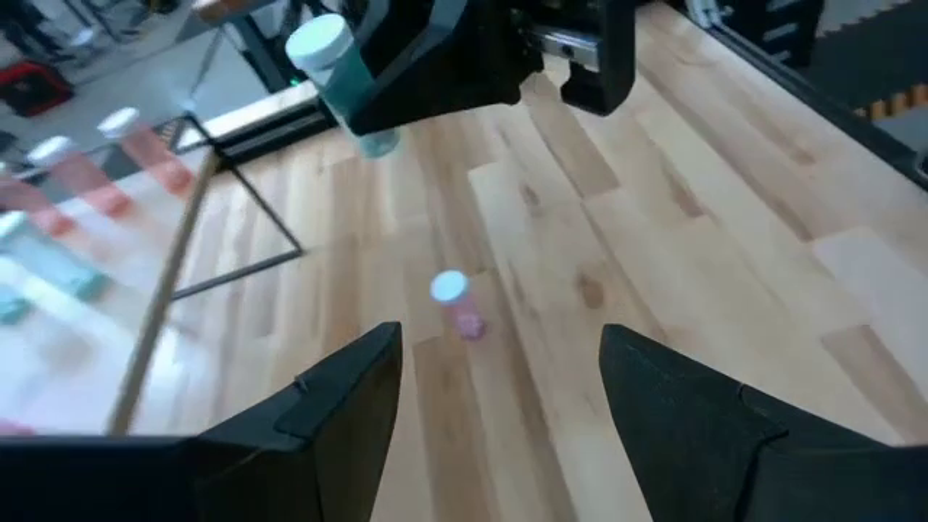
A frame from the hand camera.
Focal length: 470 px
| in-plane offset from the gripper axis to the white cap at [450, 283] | left 0.9 inches and down 2.9 inches |
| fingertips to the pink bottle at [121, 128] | left 10.3 inches, up 1.3 inches and forward 10.0 inches |
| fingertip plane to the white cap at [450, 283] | 8.5 inches |
